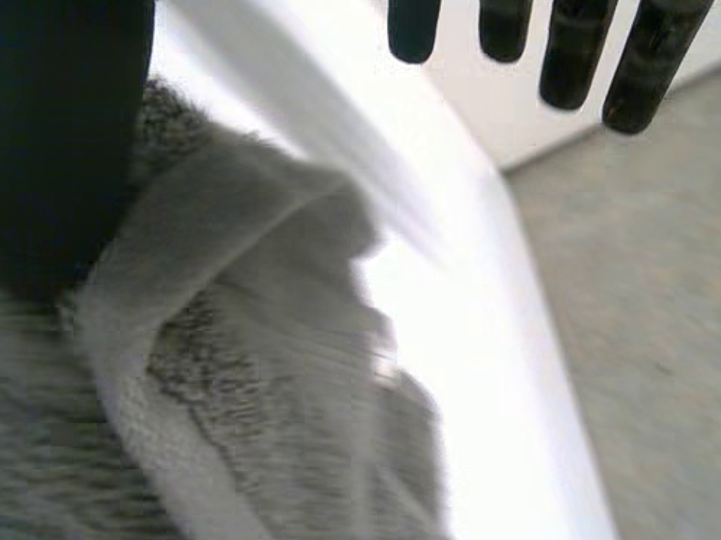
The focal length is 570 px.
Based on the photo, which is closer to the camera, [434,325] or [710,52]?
[434,325]

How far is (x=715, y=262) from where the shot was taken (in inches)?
24.49

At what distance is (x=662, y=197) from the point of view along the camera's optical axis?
69.5cm

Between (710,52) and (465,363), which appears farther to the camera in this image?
(710,52)

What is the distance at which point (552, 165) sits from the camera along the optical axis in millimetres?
820

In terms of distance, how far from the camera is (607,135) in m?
0.787

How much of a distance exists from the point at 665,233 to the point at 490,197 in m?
0.217

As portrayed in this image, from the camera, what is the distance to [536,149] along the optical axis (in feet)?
2.676

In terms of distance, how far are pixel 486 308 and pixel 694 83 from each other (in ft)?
1.645

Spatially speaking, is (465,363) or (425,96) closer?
(465,363)

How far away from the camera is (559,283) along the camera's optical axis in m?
0.726

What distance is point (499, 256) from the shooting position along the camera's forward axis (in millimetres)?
628

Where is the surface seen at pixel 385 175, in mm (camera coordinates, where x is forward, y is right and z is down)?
(433, 19, -72)

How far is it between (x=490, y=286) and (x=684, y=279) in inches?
10.22

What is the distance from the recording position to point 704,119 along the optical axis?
0.709m

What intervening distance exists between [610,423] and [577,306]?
150mm

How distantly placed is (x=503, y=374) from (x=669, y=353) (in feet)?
0.828

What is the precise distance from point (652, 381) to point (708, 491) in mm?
119

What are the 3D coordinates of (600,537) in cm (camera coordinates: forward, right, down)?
(52.4, 22.5, 25.2)

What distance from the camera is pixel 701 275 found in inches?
24.62

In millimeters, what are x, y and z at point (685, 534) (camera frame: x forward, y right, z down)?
(530, 311, 254)
